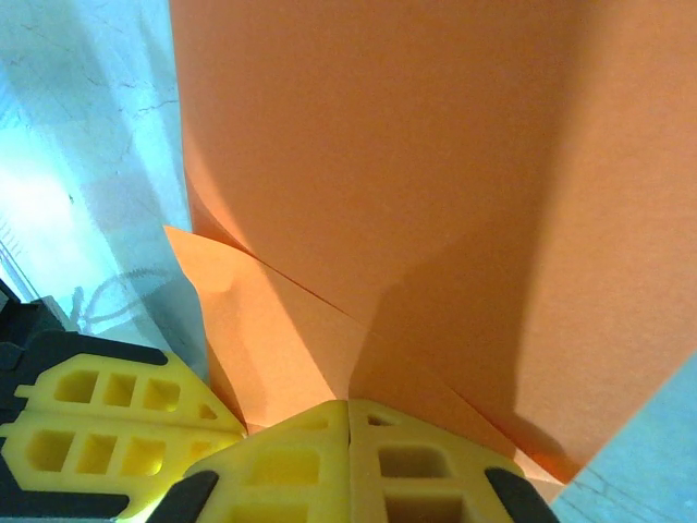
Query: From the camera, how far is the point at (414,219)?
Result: It's 6.4 cm away.
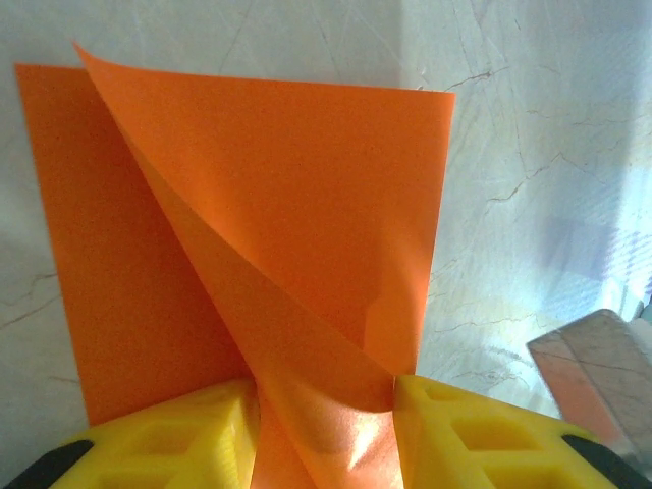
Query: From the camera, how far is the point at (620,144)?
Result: It's 25.3 cm away.
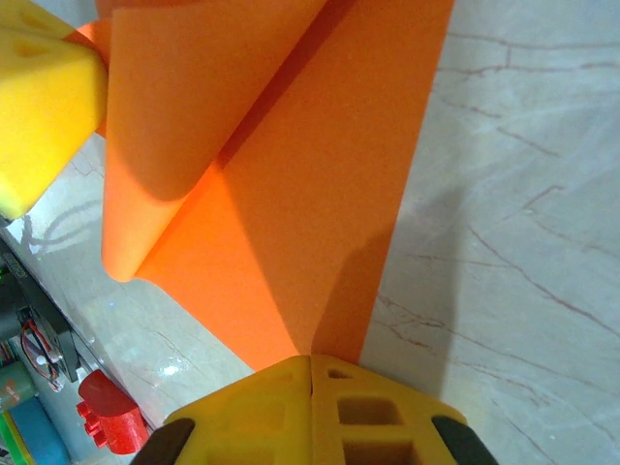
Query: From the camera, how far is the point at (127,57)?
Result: It's 6.6 cm away.
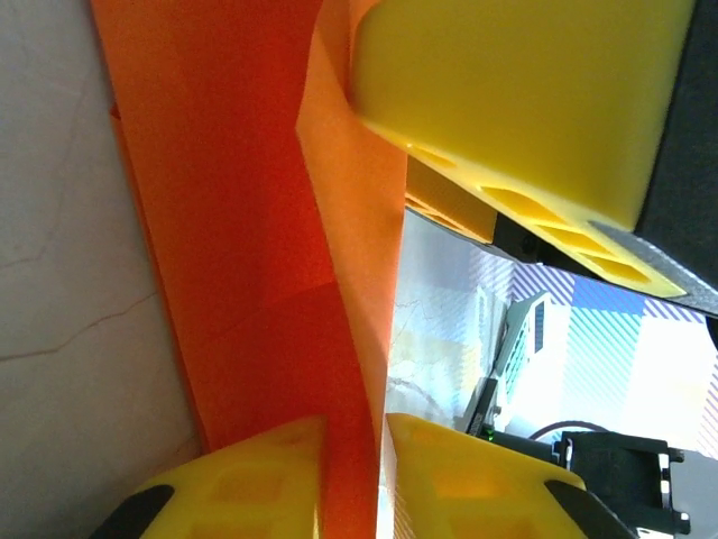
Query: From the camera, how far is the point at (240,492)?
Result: It's 6.3 cm away.
